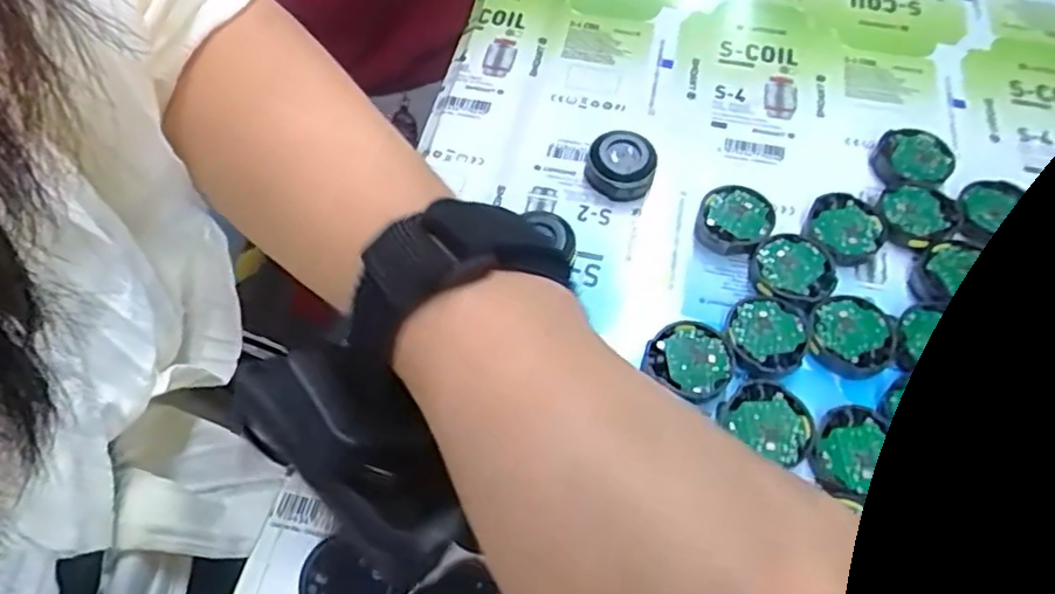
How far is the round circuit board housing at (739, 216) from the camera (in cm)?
27.9
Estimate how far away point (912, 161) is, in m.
0.289
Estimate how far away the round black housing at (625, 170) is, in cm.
29.3
